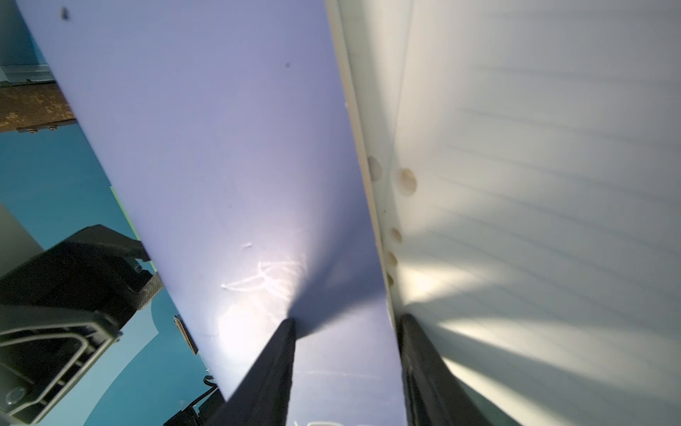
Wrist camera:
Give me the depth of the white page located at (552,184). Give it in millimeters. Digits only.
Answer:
50
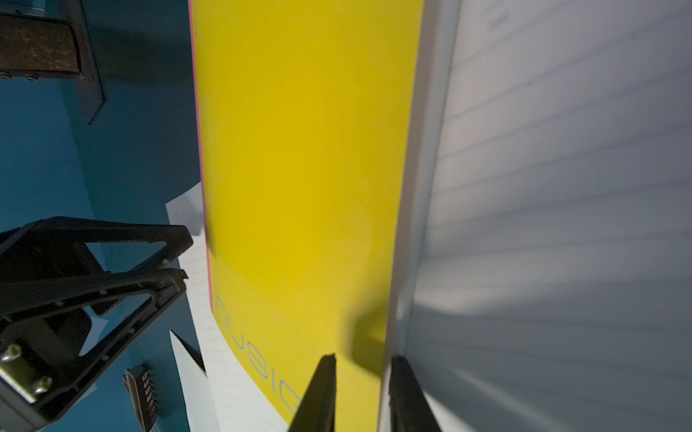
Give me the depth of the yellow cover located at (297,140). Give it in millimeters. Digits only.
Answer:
104
